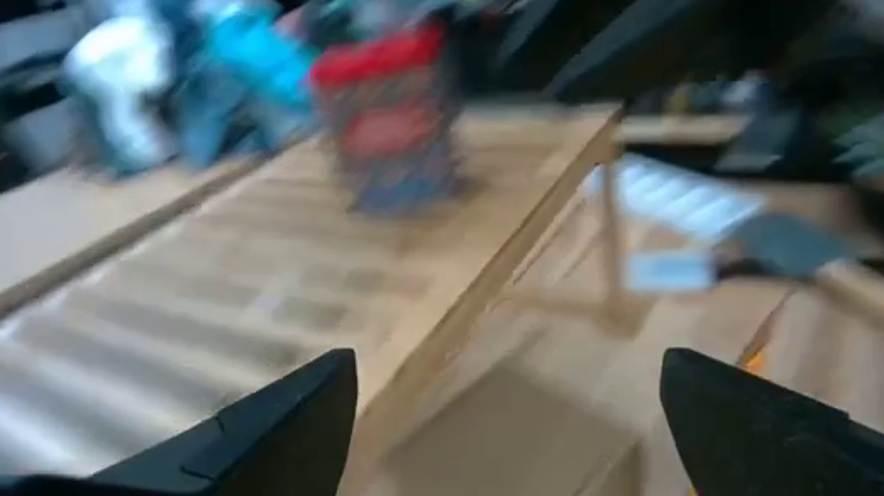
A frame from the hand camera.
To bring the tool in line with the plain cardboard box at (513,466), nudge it right.
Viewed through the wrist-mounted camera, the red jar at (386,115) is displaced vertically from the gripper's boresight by 4.1cm up.
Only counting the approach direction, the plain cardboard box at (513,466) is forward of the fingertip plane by 15.1cm.
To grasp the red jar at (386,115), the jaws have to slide left.
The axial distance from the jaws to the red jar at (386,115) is 19.1cm.
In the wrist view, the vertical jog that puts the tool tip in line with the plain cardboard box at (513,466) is 14.0cm down.
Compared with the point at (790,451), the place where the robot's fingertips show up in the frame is higher.
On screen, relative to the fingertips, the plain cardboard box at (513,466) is lower.
